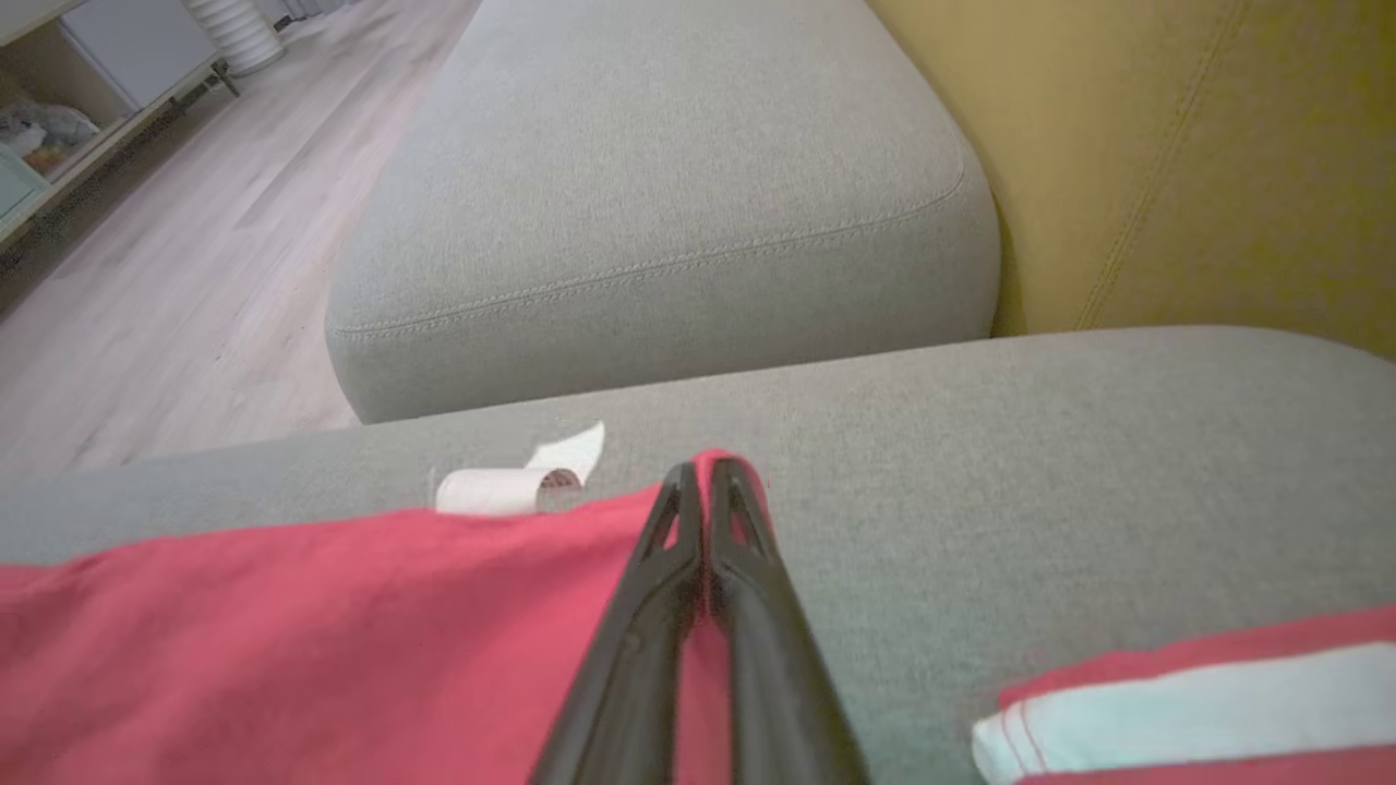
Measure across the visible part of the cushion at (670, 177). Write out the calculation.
True size ≈ 49.3 cm
Opposite edges: (361, 220), (962, 137)
Size in pixels = √((962 - 361)² + (220 - 137)²) = 607 px
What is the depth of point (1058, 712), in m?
0.123
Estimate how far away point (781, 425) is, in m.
0.239
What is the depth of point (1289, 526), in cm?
17.4
